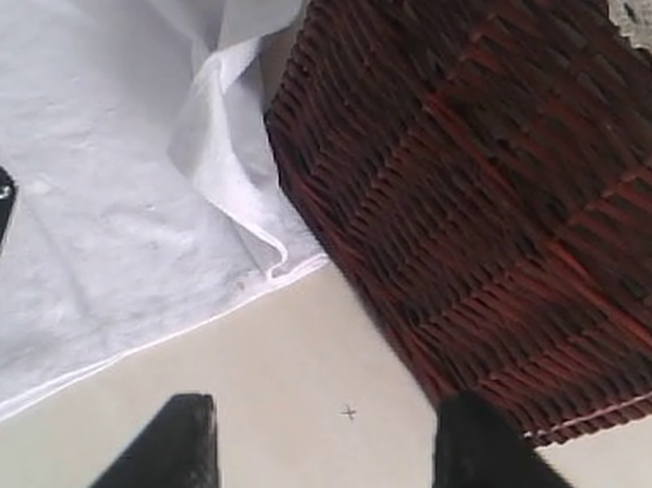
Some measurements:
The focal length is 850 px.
<question>From the fingertips, how far forward (along the gripper axis) is the basket @ (541, 231) in cm? Reply in plain English.</question>
<answer>Approx. 25.8cm.</answer>
<question>How much do the fingers need to go left or right to get in line with the basket @ (541, 231) in cm? Reply in plain English.</question>
<answer>Approximately 10.1cm right.</answer>
